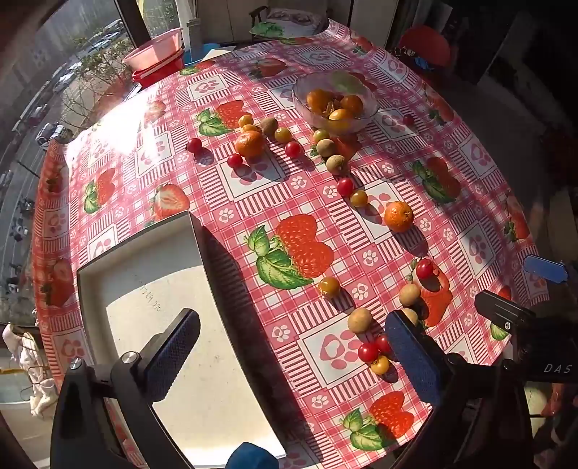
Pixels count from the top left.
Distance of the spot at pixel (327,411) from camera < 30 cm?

yes

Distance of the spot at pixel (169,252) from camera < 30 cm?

yes

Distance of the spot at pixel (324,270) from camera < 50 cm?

yes

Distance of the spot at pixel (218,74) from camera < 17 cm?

no

